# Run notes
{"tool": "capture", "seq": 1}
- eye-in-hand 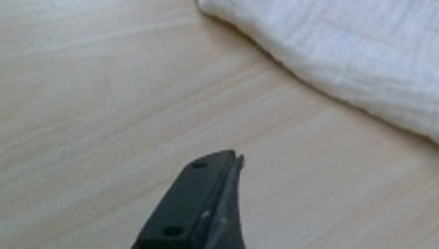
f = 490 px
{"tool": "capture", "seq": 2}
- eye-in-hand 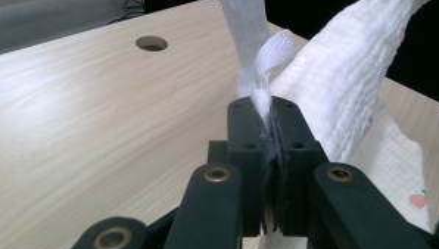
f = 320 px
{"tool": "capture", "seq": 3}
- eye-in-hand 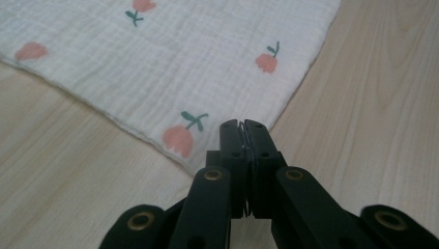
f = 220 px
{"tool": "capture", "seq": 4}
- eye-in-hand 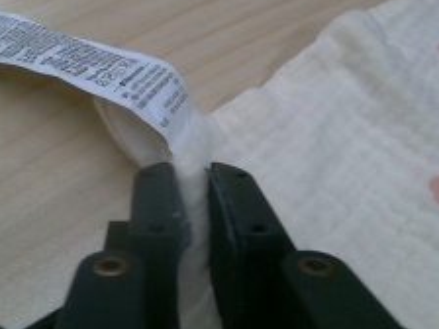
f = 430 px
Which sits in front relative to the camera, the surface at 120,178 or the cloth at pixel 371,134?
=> The surface at 120,178
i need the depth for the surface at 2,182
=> About 102 mm
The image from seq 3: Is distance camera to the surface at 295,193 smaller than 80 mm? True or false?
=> True
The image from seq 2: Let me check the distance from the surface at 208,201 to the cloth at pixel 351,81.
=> About 132 mm
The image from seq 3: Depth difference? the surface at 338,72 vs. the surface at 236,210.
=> About 68 mm
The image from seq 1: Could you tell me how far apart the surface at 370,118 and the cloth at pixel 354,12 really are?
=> About 70 mm
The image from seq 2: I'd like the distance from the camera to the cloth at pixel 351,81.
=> About 166 mm
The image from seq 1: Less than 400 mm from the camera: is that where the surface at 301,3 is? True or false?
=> True
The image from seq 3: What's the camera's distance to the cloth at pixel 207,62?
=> About 137 mm
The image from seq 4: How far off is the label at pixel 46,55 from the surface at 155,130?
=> About 40 mm
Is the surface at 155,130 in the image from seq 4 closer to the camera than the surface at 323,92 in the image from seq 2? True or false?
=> True
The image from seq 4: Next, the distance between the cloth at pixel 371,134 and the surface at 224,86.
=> About 49 mm
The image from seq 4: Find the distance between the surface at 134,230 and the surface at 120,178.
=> About 37 mm
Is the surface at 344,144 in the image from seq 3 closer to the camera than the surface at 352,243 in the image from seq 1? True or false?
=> True
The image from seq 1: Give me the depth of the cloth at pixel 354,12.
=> About 247 mm
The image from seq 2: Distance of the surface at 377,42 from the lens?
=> About 193 mm
